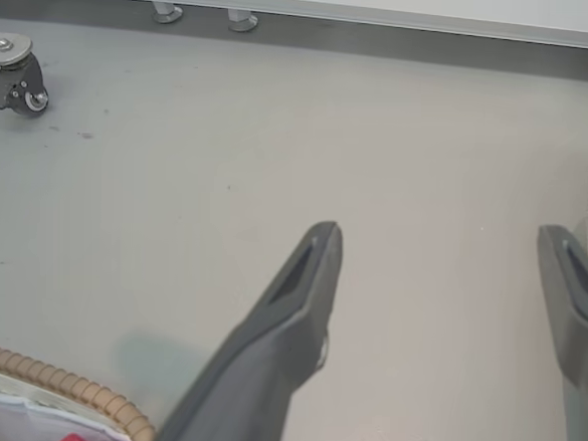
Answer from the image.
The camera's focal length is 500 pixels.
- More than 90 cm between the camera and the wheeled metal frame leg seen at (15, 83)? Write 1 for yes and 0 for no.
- 0
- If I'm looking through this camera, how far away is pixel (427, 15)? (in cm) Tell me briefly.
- Looks like 52.3 cm.
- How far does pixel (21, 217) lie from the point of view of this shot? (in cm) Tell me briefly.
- I'd say 54.8 cm.
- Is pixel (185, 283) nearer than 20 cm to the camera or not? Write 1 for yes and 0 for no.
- 0
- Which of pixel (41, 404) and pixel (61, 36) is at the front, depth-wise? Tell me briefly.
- Pixel (41, 404) is closest.
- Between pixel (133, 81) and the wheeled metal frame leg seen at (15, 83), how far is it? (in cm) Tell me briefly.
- Estimated: 11.6 cm.
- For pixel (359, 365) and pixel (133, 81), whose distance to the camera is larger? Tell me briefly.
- It would be pixel (133, 81).
